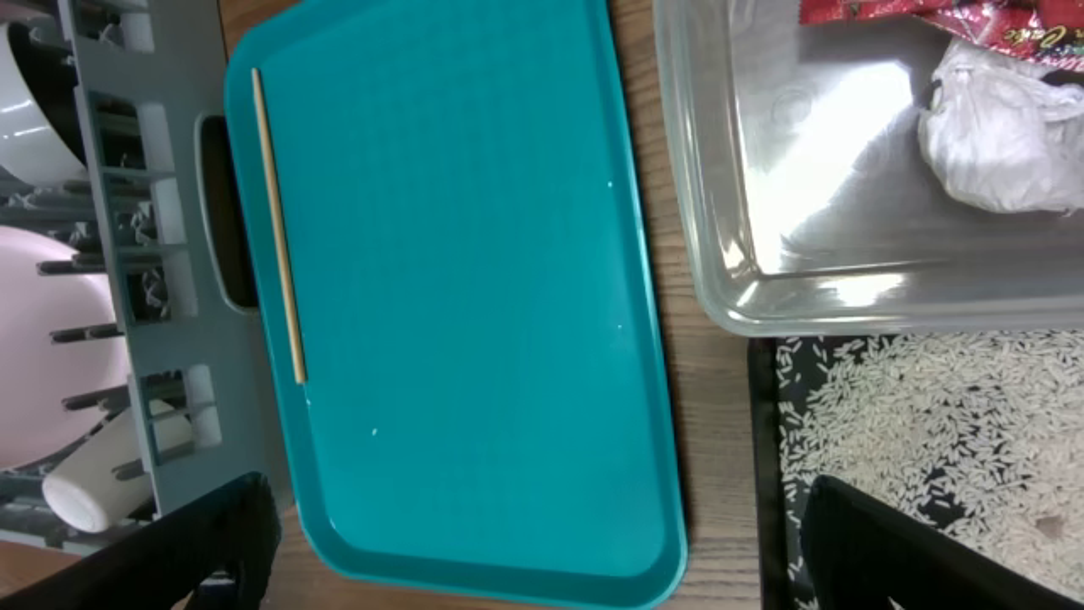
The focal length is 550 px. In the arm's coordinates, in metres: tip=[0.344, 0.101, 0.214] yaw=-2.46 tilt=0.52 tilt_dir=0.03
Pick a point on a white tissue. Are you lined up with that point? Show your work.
White tissue: at (1003, 121)
Going straight down, the gripper lands at: (707, 323)
Offset right in the picture ≈ 0.109 m
Offset up in the picture ≈ 0.090 m
Picture right, in the arm's axes = (cos(yaw), sin(yaw)) = (cos(-2.46), sin(-2.46)) = (-0.777, -0.630)
Picture up, in the arm's axes = (-sin(yaw), cos(yaw)) = (0.630, -0.777)
Move = offset right × picture right + offset up × picture up = 0.109 × (-0.777, -0.630) + 0.090 × (0.630, -0.777) = (-0.028, -0.139) m
Target = tip + move = (0.344, 0.101) + (-0.028, -0.139) = (0.316, -0.038) m
Length of the move = √((-0.028)² + (-0.139)²) = 0.142 m
Lined up (within 0.02 m)? 0.142 ≥ 0.02, so no
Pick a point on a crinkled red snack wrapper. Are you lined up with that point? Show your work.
Crinkled red snack wrapper: at (1034, 33)
Going straight down, the gripper lands at: (707, 323)
Offset right in the picture ≈ 0.113 m
Offset up in the picture ≈ 0.118 m
Picture right, in the arm's axes = (cos(yaw), sin(yaw)) = (cos(-2.46), sin(-2.46)) = (-0.777, -0.630)
Picture up, in the arm's axes = (-sin(yaw), cos(yaw)) = (0.630, -0.777)
Move = offset right × picture right + offset up × picture up = 0.113 × (-0.777, -0.630) + 0.118 × (0.630, -0.777) = (-0.013, -0.163) m
Target = tip + move = (0.344, 0.101) + (-0.013, -0.163) = (0.331, -0.062) m
Length of the move = √((-0.013)² + (-0.163)²) = 0.164 m
Lined up (within 0.02 m)? 0.164 ≥ 0.02, so no
